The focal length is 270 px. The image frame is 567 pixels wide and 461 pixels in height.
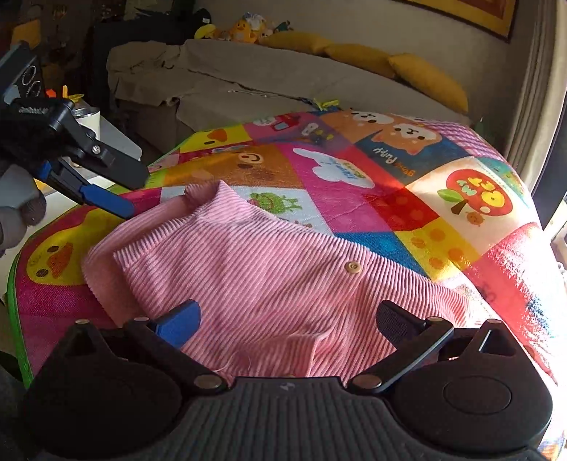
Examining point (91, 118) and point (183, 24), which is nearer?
point (91, 118)

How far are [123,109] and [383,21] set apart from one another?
1.706 m

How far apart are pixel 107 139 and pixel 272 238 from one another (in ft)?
2.477

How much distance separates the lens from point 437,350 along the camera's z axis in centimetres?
7.0

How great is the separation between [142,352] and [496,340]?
0.118 m

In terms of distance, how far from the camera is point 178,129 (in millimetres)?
1122

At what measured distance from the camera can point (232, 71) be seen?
1.525m

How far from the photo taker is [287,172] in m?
0.422

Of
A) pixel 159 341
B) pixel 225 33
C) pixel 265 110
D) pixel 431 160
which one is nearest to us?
pixel 159 341

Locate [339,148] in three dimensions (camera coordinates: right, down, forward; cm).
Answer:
(12.7, -18.8, 59.0)

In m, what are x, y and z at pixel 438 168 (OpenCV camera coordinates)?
(0.291, -0.119, 0.439)

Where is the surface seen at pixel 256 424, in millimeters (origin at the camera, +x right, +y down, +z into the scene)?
(-5, 36, 41)

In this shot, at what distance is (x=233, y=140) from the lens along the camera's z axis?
72.4 centimetres

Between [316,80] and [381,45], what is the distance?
432mm

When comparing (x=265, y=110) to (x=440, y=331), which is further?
(x=265, y=110)

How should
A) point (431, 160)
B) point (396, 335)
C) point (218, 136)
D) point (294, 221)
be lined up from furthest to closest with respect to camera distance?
point (218, 136)
point (431, 160)
point (294, 221)
point (396, 335)

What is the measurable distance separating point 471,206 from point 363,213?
0.188 metres

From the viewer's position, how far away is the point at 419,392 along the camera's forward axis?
46 mm

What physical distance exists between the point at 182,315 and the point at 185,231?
0.310 feet

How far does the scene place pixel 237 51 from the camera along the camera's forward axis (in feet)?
4.907

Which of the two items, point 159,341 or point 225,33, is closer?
point 159,341

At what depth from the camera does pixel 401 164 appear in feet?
1.591

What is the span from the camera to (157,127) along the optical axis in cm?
124.0
